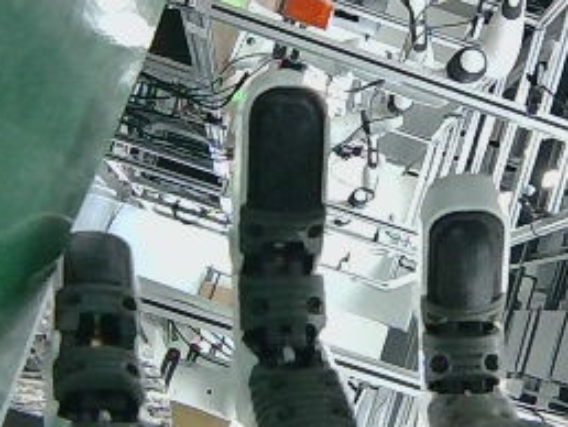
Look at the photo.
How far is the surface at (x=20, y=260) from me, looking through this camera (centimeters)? It's roughly 17.1 cm from the lens.
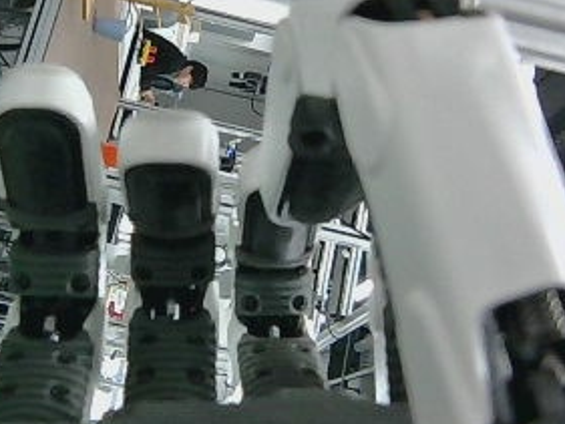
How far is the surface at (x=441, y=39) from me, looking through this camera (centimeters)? It's roughly 13.4 cm from the lens.
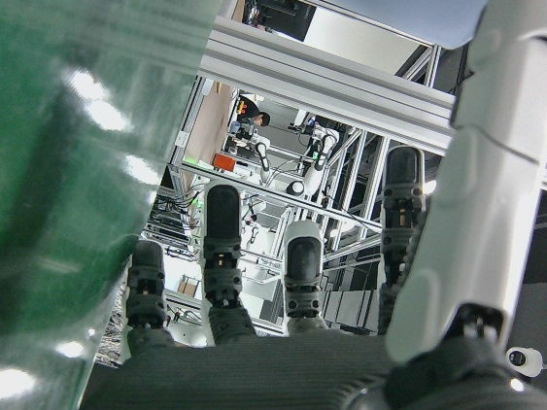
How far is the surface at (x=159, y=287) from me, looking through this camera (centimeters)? It's roughly 23.0 cm from the lens.
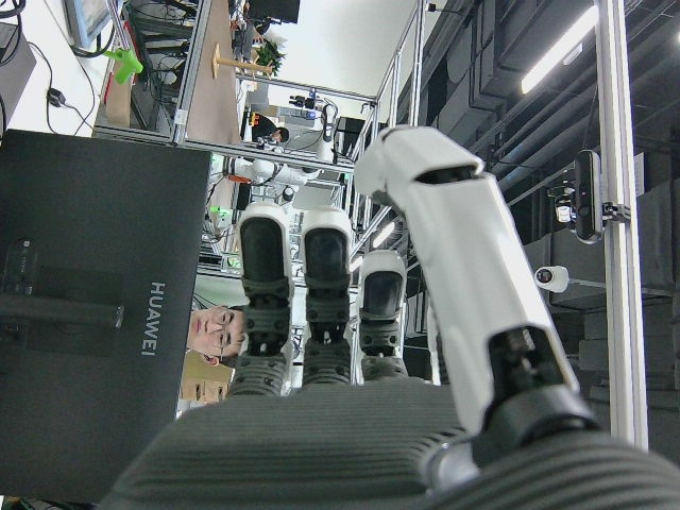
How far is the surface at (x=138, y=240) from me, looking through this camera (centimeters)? It's roughly 73.9 cm from the lens.
